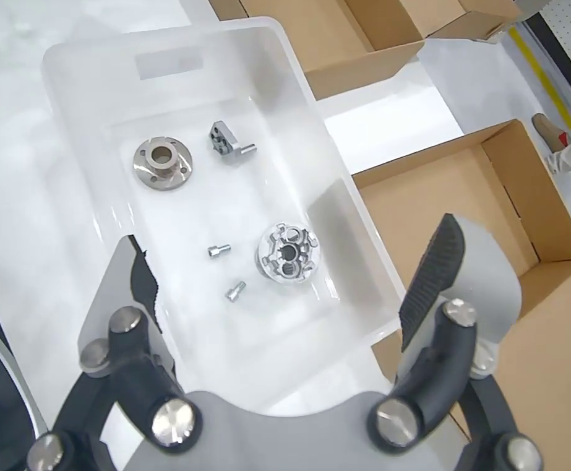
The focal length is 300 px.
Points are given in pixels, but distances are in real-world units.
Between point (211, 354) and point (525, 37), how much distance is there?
2264mm

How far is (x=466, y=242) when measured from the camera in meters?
0.085

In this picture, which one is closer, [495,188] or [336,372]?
[336,372]

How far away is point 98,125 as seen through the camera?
289 mm

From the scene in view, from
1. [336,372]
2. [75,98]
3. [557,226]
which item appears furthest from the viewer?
[557,226]

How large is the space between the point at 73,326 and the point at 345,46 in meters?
0.447

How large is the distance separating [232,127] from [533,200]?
43.3 cm

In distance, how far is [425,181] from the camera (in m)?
0.399

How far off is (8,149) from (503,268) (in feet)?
1.283

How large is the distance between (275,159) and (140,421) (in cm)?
29.4

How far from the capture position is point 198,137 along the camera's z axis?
31.7 cm

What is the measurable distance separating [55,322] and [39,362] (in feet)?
0.108

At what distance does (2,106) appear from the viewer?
11.09 inches

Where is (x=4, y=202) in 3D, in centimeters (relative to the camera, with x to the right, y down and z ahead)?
(-25.5, -2.8, 27.0)

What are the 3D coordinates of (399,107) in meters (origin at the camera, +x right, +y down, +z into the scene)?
(0.163, -0.180, 0.397)

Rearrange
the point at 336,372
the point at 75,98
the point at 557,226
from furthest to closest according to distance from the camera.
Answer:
the point at 557,226 > the point at 336,372 > the point at 75,98

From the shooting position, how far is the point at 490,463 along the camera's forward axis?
6.4 centimetres

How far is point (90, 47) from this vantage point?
21.7cm

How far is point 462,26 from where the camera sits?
379 millimetres

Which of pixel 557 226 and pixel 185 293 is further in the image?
pixel 557 226

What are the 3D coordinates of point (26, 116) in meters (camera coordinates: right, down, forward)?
(-0.258, -0.117, 0.286)

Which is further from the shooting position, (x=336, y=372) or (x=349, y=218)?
(x=336, y=372)

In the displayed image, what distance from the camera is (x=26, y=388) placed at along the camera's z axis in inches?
10.13
